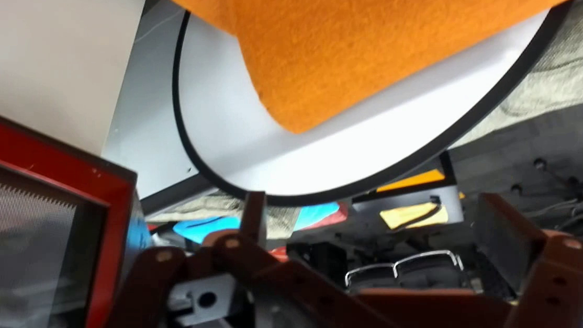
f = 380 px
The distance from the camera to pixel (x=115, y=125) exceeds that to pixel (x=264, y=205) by 130.3cm.
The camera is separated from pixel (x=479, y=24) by 59.7cm.
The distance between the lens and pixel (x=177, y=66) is 125.8cm.
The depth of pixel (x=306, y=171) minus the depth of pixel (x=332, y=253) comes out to -252.0cm.
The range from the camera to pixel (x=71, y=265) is 39.5cm.
